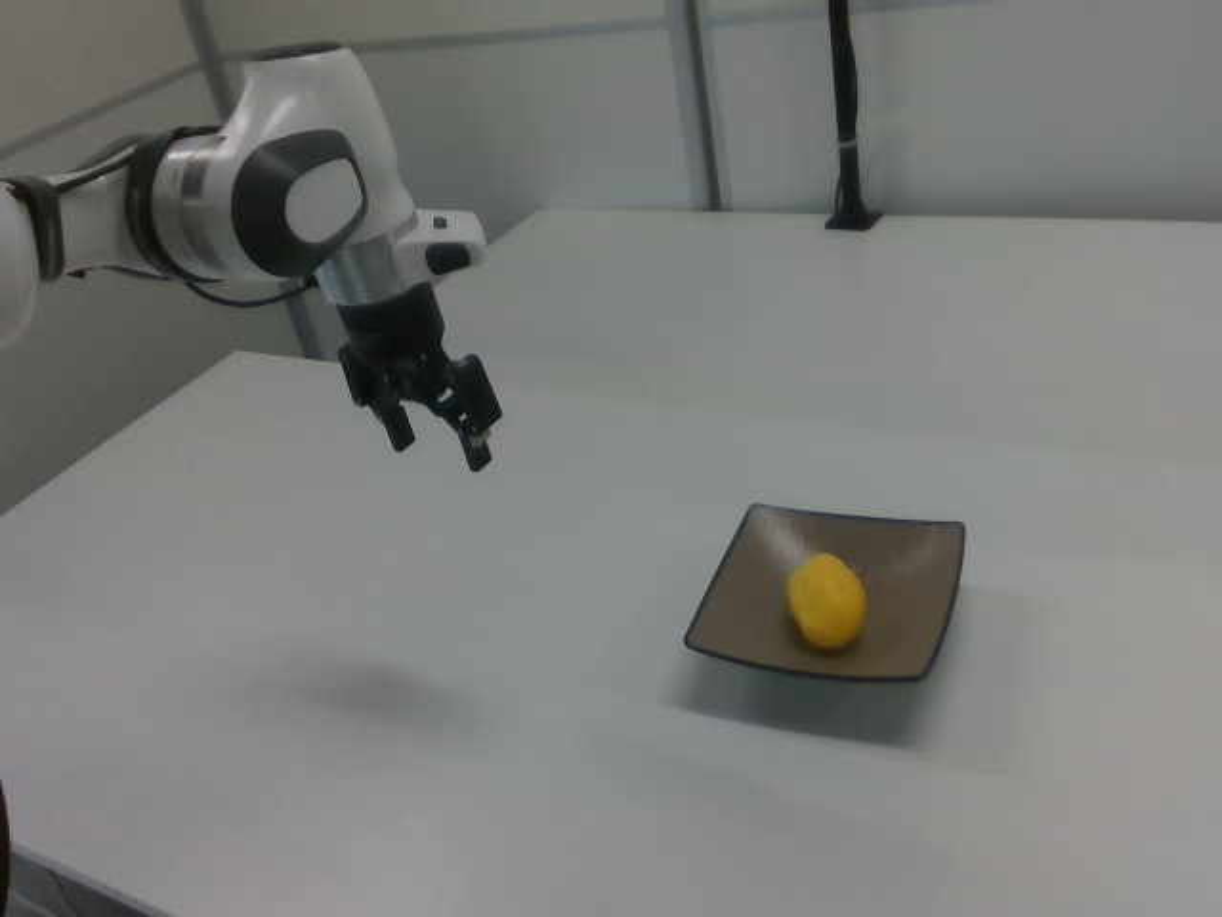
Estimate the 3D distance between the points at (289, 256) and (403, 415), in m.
0.27
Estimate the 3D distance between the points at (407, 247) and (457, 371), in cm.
10.3
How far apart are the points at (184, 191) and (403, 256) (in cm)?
16.4
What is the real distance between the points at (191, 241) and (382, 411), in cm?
26.2
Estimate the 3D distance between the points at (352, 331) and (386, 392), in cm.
7.5
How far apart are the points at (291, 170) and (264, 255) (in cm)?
5.6
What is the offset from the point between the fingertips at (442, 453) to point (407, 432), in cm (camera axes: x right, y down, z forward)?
-3.3, -1.9, 2.2
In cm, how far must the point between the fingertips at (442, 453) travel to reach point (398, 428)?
4.7
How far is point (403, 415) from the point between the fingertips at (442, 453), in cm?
5.1
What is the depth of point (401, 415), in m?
1.01
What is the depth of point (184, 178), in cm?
75.2
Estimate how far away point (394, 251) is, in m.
0.85
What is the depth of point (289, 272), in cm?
76.9
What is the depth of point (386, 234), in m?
0.84
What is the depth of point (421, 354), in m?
0.90
